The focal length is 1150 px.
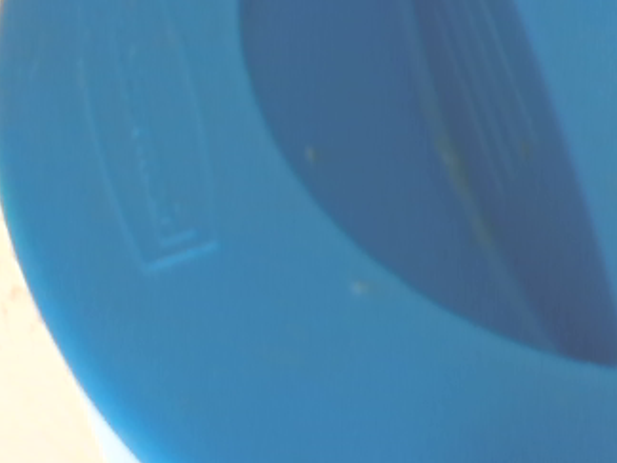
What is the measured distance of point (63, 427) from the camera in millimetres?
437

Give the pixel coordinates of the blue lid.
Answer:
[499, 271]

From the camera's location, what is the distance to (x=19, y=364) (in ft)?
1.377

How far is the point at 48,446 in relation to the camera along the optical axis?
17.31 inches

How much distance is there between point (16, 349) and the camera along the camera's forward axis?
41.6 cm
